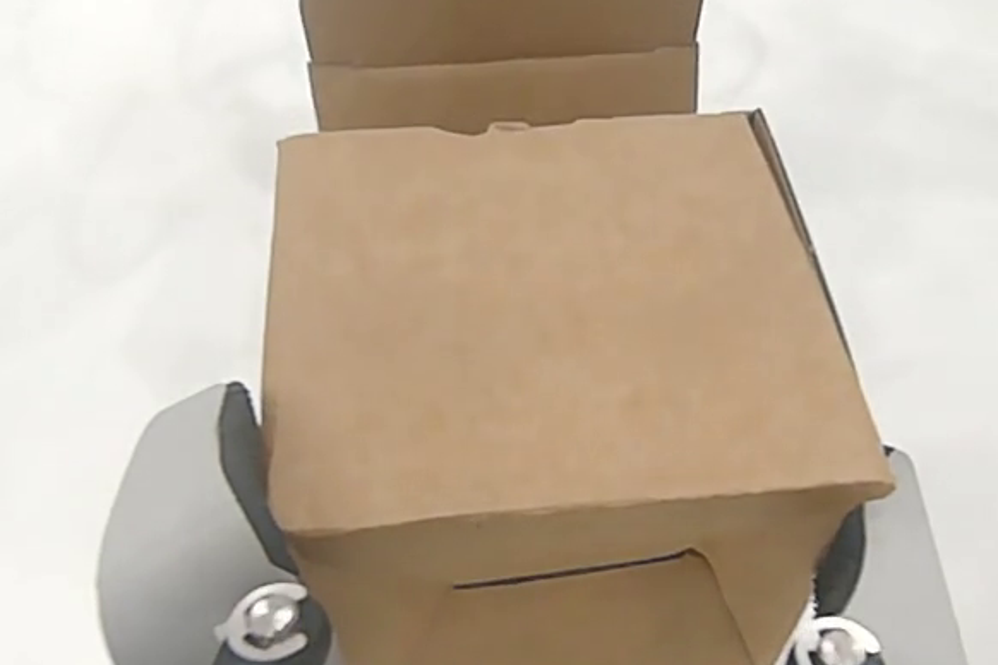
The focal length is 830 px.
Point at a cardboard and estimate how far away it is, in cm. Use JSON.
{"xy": [575, 436], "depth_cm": 10.3}
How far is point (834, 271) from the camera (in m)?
0.278
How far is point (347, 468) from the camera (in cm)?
9.9
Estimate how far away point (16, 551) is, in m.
0.215
